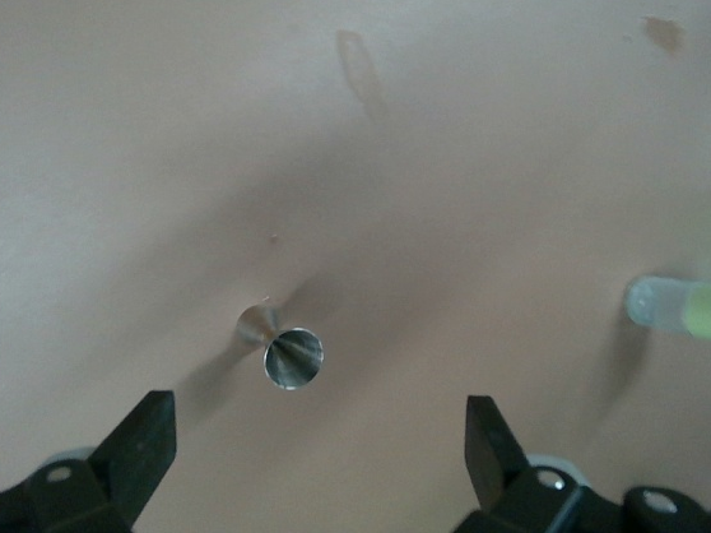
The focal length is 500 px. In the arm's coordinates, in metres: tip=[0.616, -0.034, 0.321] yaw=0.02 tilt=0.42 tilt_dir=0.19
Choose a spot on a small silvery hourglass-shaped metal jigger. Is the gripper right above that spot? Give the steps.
Small silvery hourglass-shaped metal jigger: at (287, 347)
Going straight down, the gripper lands at: (203, 294)
Gap right in the picture ~ 0.056 m
Gap up in the picture ~ -0.036 m
Picture right, in the arm's axes = (cos(yaw), sin(yaw)) = (cos(0.02), sin(0.02)) = (1.000, 0.020)
Picture up, in the arm's axes = (-sin(yaw), cos(yaw)) = (-0.020, 1.000)
Move = gap right * picture right + gap up * picture up = 0.056 * (1.000, 0.020) + (-0.036) * (-0.020, 1.000) = (0.057, -0.035) m
New position = tip + move = (0.616, -0.034) + (0.057, -0.035) = (0.673, -0.069) m
Length of the move = sqrt(0.057**2 + (-0.035)**2) = 0.067 m
Lined up (within 0.02 m)? 0.067 >= 0.02, so no
